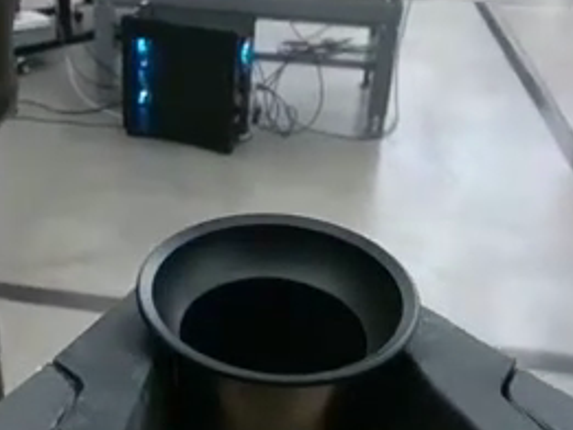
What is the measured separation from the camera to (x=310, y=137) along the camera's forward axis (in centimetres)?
290.5

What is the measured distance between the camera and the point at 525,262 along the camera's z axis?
89.80 inches

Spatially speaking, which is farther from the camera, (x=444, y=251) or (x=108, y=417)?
(x=444, y=251)

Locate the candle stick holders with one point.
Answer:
[275, 367]

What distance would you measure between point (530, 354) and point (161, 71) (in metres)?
1.558

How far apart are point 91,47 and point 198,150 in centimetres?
99.4

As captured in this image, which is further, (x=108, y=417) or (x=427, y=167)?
(x=427, y=167)

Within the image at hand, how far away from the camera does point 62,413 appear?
0.208ft

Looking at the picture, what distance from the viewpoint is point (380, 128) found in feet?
9.723

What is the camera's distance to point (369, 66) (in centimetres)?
287.7

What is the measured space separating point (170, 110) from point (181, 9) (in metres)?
0.379

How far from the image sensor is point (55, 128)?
275.8 cm

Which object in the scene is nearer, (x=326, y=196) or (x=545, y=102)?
(x=326, y=196)

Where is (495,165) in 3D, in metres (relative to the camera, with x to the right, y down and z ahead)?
(0.778, -0.191, 2.830)

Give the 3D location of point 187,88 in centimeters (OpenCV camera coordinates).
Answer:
(-37.3, -47.0, 261.5)

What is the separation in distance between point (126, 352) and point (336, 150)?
2.771 m

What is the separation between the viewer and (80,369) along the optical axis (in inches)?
2.83

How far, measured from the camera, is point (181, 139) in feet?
8.986
